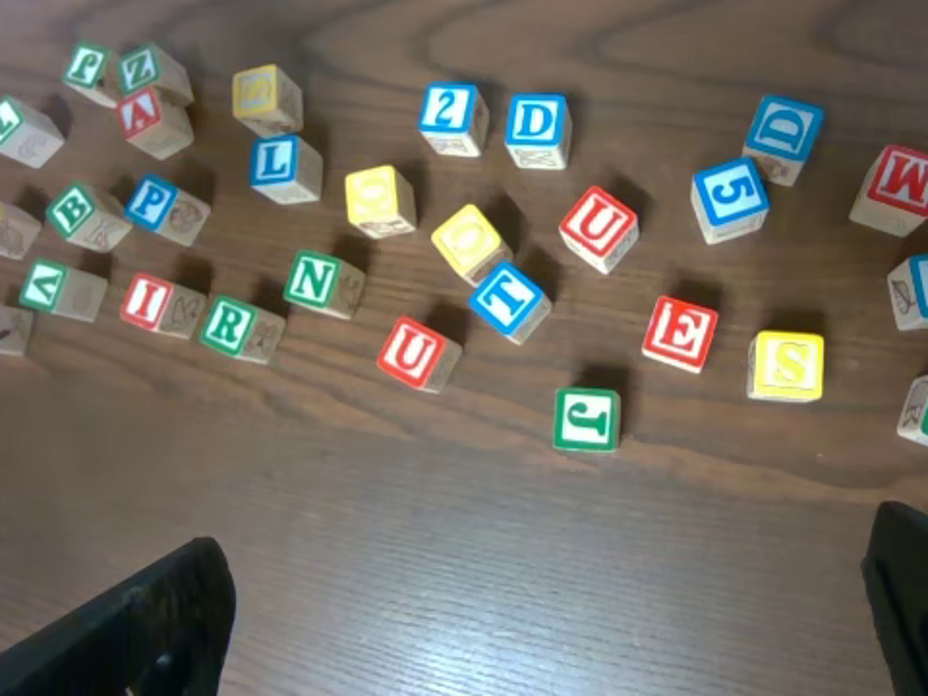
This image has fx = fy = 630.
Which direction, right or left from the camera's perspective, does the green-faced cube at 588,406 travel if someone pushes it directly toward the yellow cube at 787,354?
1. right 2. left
1. right
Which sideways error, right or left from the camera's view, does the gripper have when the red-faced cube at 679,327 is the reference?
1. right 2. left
2. left
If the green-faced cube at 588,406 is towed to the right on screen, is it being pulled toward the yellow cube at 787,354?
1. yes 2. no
1. yes
